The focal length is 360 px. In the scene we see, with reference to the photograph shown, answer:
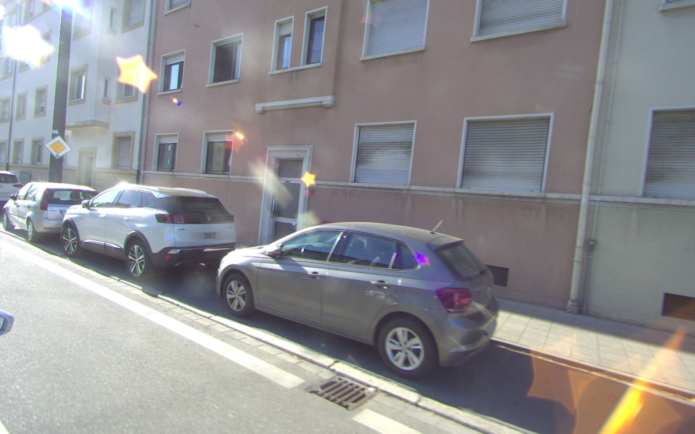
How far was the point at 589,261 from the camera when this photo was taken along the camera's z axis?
6.43 metres

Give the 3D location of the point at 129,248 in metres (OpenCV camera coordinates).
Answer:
(-3.92, 0.38, 6.39)

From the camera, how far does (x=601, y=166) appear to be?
20.8 ft

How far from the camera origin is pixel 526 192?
6951 millimetres

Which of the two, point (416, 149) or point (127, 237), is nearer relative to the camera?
point (127, 237)

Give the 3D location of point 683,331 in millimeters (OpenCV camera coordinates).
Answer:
(5334, 1612, 5697)

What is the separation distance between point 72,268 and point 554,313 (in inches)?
357

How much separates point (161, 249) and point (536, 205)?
271 inches

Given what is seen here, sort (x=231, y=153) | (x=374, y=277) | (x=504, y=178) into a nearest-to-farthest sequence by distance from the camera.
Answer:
(x=374, y=277) < (x=504, y=178) < (x=231, y=153)

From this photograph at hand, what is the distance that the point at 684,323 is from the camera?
18.7 ft

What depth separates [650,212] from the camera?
5972mm

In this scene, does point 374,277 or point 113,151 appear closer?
point 374,277

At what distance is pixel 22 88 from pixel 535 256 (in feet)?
105

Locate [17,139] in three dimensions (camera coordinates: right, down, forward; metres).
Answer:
(-22.32, -5.68, 24.05)

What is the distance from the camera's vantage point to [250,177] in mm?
11352

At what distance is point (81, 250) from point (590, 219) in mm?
10143

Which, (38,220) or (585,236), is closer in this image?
(585,236)

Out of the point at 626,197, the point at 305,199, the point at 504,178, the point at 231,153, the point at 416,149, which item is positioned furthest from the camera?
the point at 231,153

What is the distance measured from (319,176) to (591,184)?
621 centimetres

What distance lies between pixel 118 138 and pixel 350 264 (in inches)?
652

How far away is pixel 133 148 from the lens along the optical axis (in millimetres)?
15470

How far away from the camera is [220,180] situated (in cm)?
1217

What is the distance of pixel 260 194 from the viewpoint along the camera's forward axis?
1109 cm
